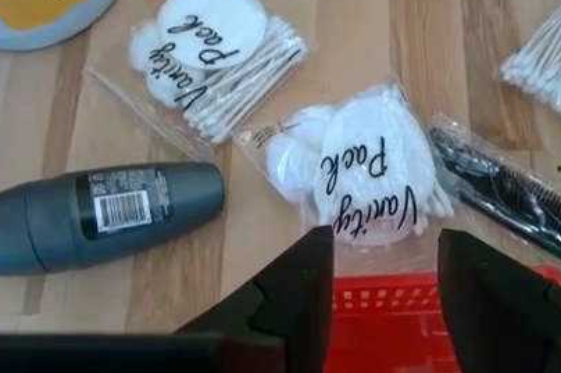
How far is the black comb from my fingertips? 157 mm
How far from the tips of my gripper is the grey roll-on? 156 mm
